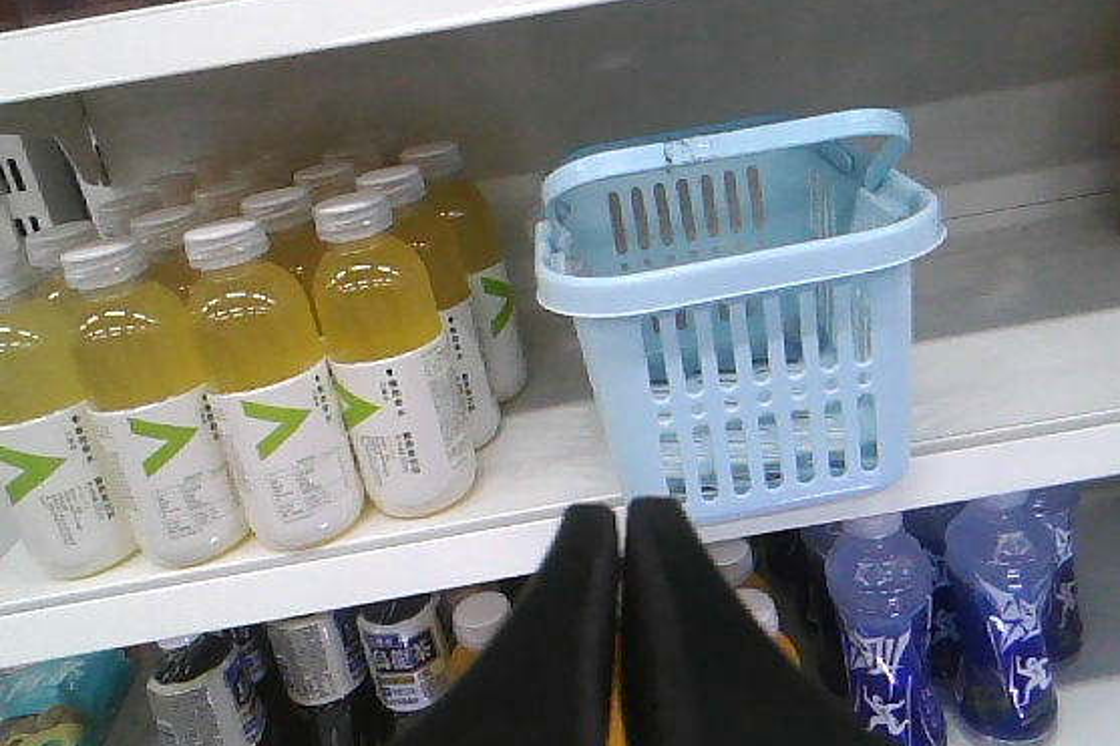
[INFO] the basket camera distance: 18.9 inches
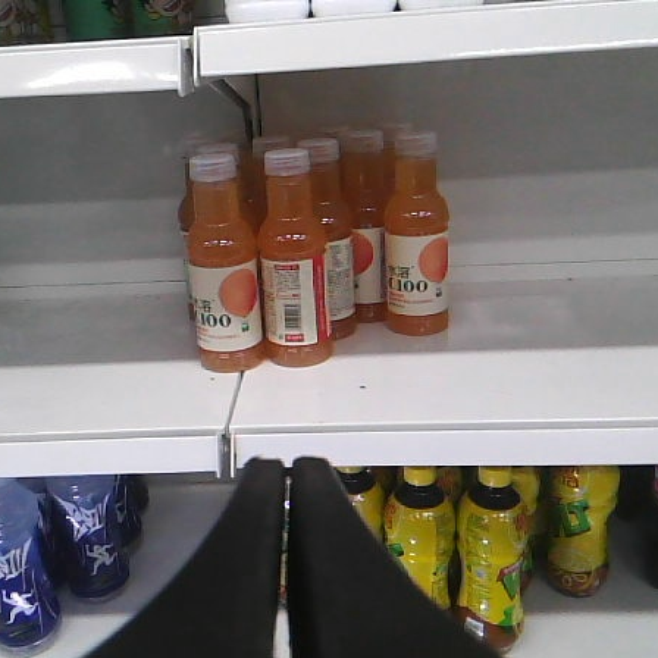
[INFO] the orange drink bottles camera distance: 25.2 inches
